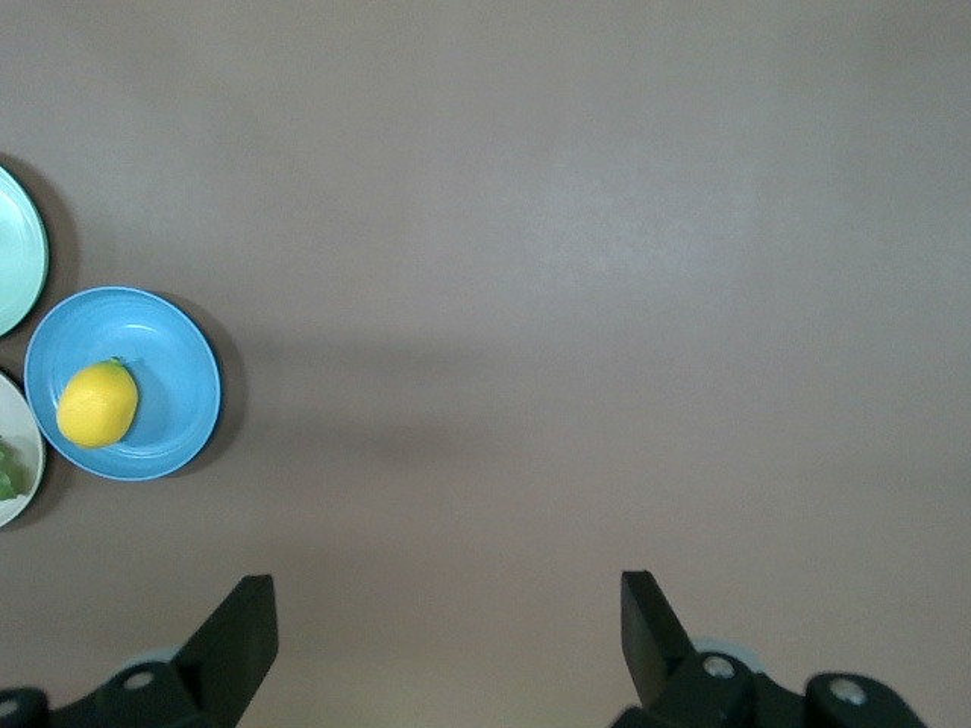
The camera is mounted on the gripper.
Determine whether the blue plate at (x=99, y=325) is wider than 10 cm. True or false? True
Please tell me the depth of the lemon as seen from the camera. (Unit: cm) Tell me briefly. Approximately 54.5 cm.
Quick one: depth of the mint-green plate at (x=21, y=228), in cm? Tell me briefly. Looks like 56.5 cm.
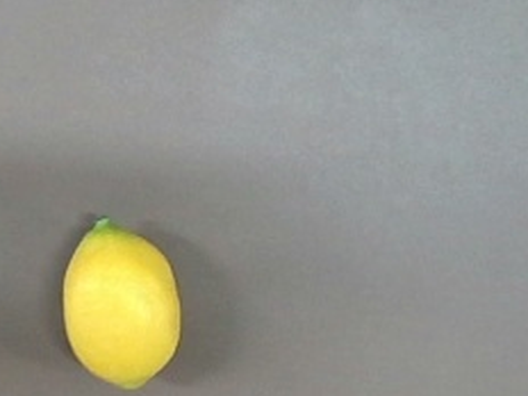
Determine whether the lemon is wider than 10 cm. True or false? False
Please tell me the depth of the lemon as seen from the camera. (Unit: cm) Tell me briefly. Approximately 44.0 cm.
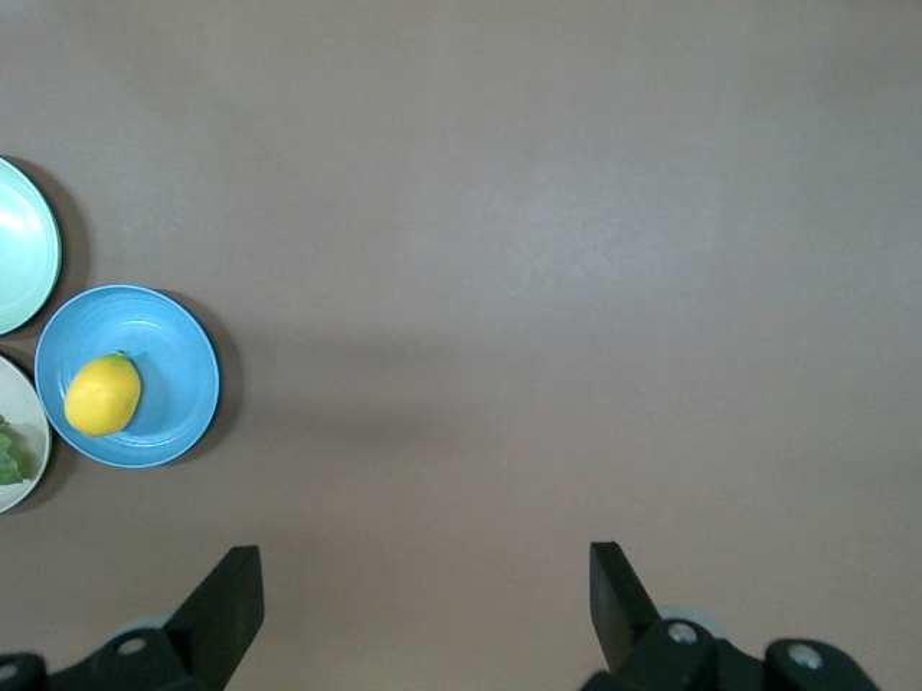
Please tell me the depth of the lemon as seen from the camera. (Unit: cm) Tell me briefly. Approximately 54.9 cm.
